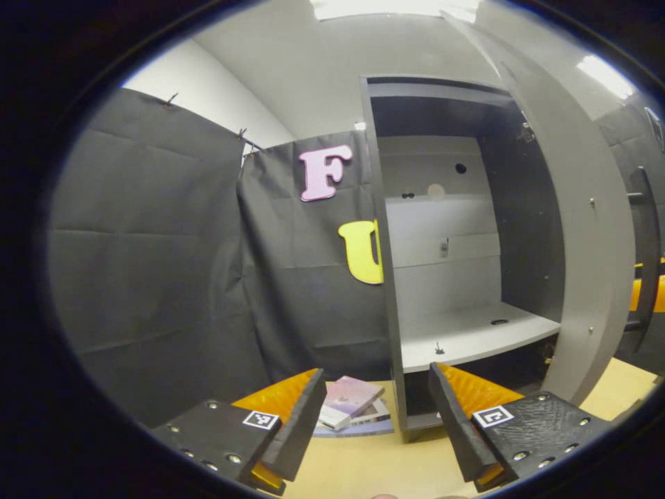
(1) Pick the farther one: the spot at (x=256, y=369) or the spot at (x=492, y=188).
Solution: The spot at (x=256, y=369) is the more distant one.
(2) Need depth of the spot at (x=408, y=113) from the camera.
Solution: It's about 17.7 inches away.
(3) Is the spot at (x=484, y=143) more distant from the camera than 50 inches? Answer yes or no.
Solution: No.
(4) Taking depth into account, what's the distance between the spot at (x=484, y=143) and the spot at (x=256, y=369)?
Solution: Close to 56.0 inches.
(5) Need depth of the cabinet @ (x=442, y=222) from the camera.
Solution: Depth: 23.4 inches.
(6) How long would a straight line from the spot at (x=408, y=113) to the cabinet @ (x=442, y=222) be?
Solution: Best guess: 14.7 inches.
(7) Estimate the depth separation of the spot at (x=376, y=317) relative to the spot at (x=494, y=150).
Solution: It's 17.1 inches deeper.
(8) Find the depth of the spot at (x=360, y=207).
Solution: I'd estimate 40.6 inches.
